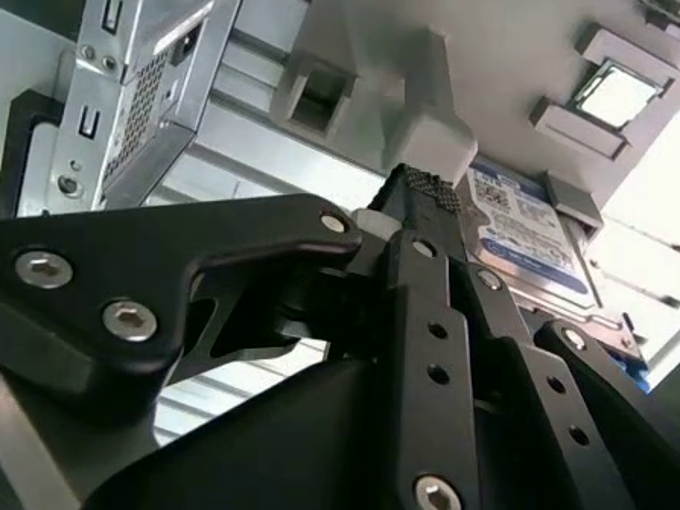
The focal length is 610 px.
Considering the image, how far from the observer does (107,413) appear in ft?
0.234

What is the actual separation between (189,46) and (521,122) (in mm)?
192

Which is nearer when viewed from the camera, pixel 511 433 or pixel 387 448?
pixel 387 448

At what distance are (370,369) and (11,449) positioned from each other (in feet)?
0.151

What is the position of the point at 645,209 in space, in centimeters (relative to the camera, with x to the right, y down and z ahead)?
(20.2, -3.0, 38.6)

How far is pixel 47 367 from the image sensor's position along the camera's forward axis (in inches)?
2.73

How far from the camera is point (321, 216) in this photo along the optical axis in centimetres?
11.5

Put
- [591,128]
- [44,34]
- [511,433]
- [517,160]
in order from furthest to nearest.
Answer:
[517,160], [591,128], [44,34], [511,433]

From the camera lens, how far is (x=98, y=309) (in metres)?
0.073

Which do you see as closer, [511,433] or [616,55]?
[511,433]

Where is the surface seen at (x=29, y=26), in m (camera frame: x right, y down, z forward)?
(-0.100, -0.074, 0.198)

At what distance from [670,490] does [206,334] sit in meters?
0.076

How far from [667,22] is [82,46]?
27.4 centimetres

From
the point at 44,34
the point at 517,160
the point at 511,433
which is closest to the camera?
the point at 511,433

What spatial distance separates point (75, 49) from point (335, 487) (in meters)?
0.183

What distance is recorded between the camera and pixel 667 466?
9.2cm

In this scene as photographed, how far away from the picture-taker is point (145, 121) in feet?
1.008

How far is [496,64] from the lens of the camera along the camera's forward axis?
0.335m

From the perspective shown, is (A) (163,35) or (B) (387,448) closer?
(B) (387,448)

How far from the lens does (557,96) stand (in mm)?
341

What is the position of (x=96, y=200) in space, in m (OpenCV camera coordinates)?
(-0.086, -0.020, 0.219)

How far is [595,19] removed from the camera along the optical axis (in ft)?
1.033

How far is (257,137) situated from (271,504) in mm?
338
